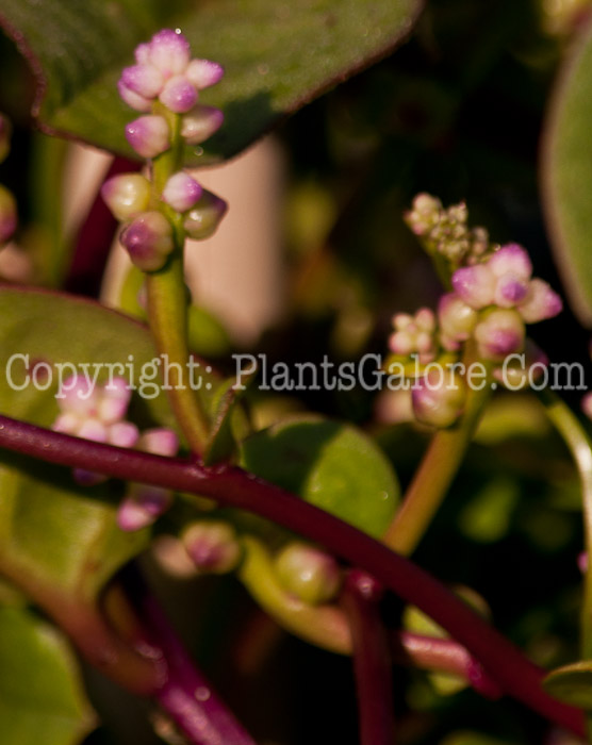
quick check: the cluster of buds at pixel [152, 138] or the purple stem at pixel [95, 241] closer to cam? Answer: The cluster of buds
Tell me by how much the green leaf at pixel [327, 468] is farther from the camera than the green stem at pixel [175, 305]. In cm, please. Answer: Roughly 2.5 cm
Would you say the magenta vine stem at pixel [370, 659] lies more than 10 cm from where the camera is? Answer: Yes
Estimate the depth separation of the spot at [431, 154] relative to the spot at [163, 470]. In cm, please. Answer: Roughly 8.3 cm
